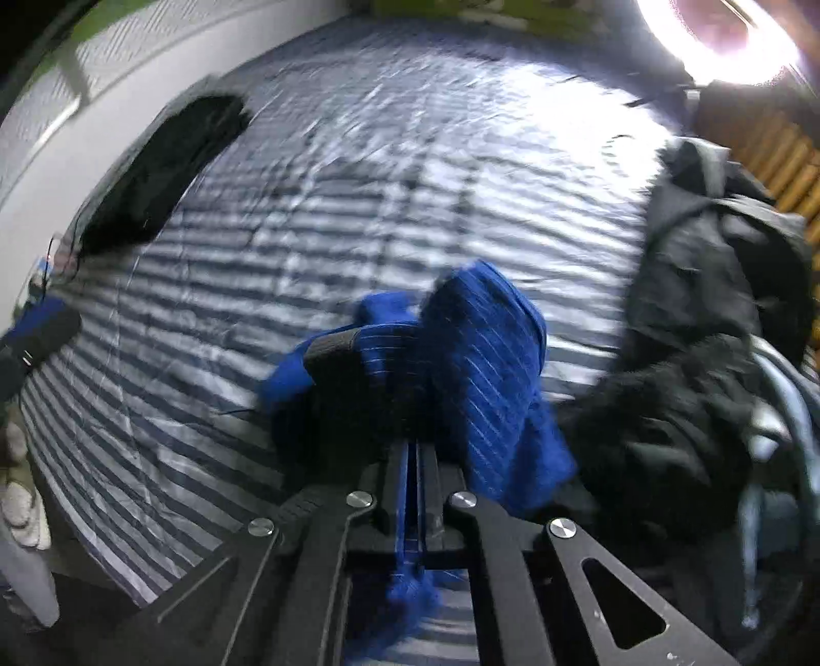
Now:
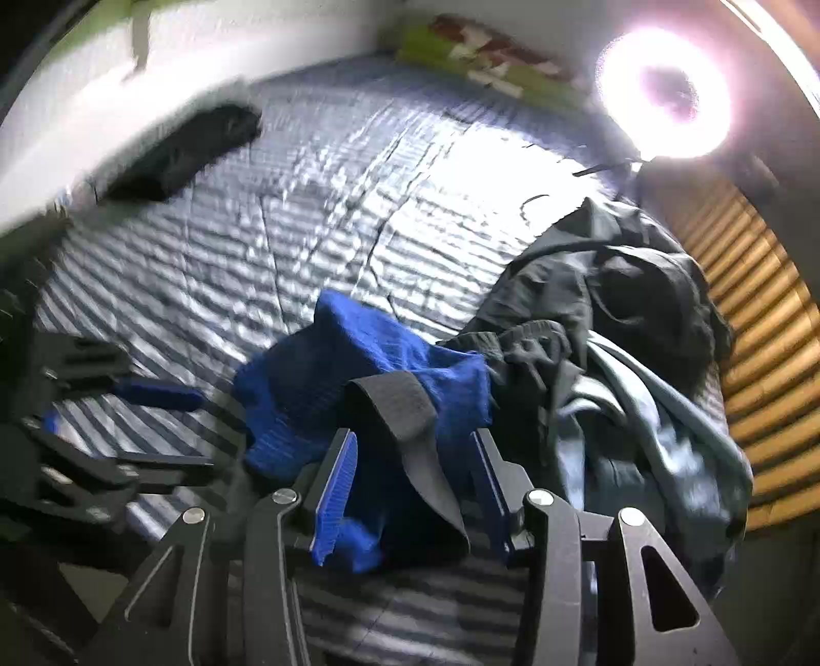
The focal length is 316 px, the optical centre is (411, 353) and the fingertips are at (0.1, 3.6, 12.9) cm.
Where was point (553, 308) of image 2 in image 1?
[716, 309]
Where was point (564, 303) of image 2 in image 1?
[725, 300]
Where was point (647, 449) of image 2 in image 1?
[801, 474]
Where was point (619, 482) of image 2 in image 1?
[778, 516]
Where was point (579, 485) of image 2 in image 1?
[754, 537]
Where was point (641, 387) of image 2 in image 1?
[800, 403]
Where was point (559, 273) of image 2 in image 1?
[709, 257]
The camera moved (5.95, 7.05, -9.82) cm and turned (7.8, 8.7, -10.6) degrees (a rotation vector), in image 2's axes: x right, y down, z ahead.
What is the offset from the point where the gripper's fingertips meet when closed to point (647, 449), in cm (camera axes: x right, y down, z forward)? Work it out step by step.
Same point in image 1: (801, 474)
Lens distortion: too large to triangulate
Depth by eye ≈ 19.3 cm
Right of the camera ≈ 19.0 cm
Down from the camera ≈ 7.7 cm
Offset = (right, down, depth) - fingertips = (19.0, 7.7, 19.3) - (0.1, 3.6, 12.9) = (18.9, 4.1, 6.4) cm
Between the fingers? no
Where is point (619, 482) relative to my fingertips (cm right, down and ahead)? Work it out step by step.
Same point in image 1: (778, 516)
Lens distortion: too large to triangulate
Depth by eye ≈ 19.1 cm
Right of the camera ≈ 16.1 cm
Down from the camera ≈ 10.0 cm
Offset = (right, down, depth) - fingertips = (16.1, 10.0, 19.1) - (0.1, 3.6, 12.9) = (16.0, 6.4, 6.2) cm
Between the fingers? no
